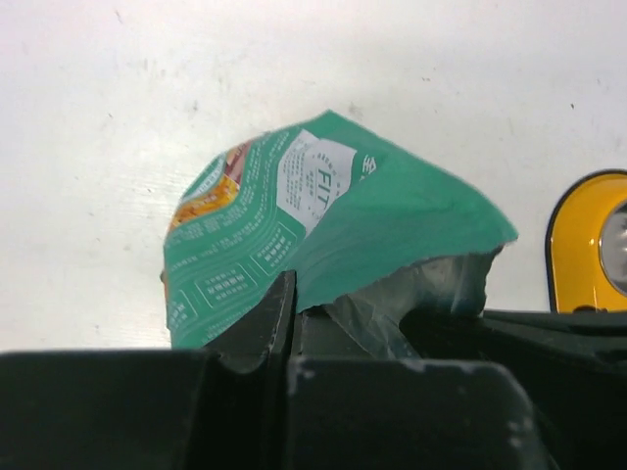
- the depth at the spot at pixel (31,254)?
- Approximately 17.0 inches.
- what depth is the spot at pixel (61,291) at
- Approximately 17.3 inches.
- Is distance camera to the spot at pixel (92,20) smaller than 9 inches? (Y/N)
- N.
- Could you estimate how far the spot at pixel (43,216) is from the camera?
- Approximately 17.1 inches.
- From the viewpoint of this shot, is the spot at pixel (66,115) under 7.4 inches away? (Y/N)
- N.
